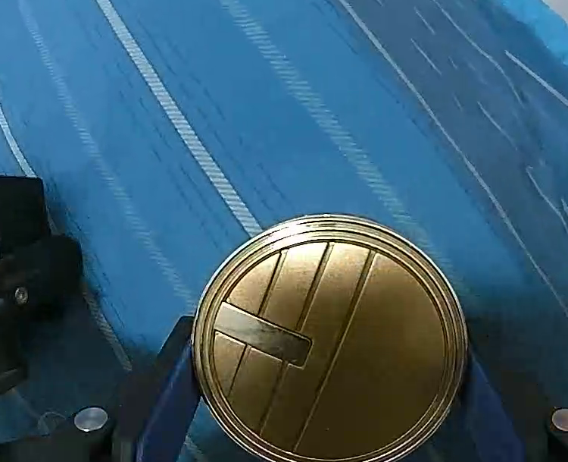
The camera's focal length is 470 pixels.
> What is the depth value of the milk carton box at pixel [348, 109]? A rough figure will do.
This image doesn't seem to have a milk carton box in it.
> What's the z-distance of pixel [109, 211] from the camera? A rough figure will do.
146 mm
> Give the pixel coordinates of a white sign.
I can't find the white sign in this picture.
> Find the distance between the blue striped cloth at pixel [181, 33] and the camera. A rough figure will do.
136 mm
